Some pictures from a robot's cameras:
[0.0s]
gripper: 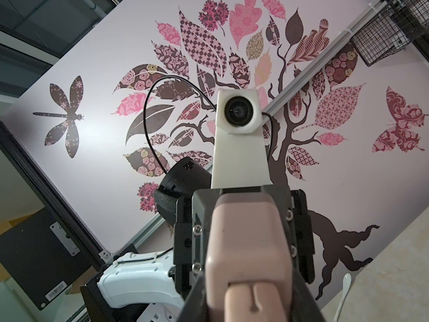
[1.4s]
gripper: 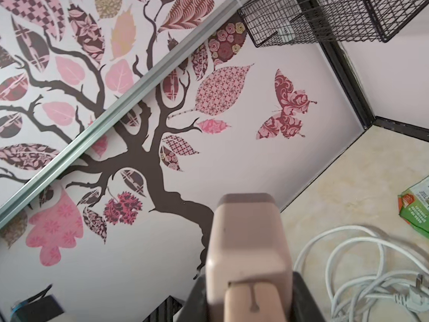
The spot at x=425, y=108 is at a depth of 49.0 cm.
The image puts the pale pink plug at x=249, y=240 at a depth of 7.9 cm.
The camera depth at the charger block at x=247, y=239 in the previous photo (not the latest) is 8.6 cm.
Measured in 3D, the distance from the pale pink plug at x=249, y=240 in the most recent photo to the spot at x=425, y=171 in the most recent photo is 54.8 cm.
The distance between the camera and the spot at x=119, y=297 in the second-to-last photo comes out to 41.8 cm.
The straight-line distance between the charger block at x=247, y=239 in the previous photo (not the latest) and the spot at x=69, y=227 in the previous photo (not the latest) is 79.7 cm.
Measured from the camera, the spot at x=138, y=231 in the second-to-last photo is 76.6 cm away.
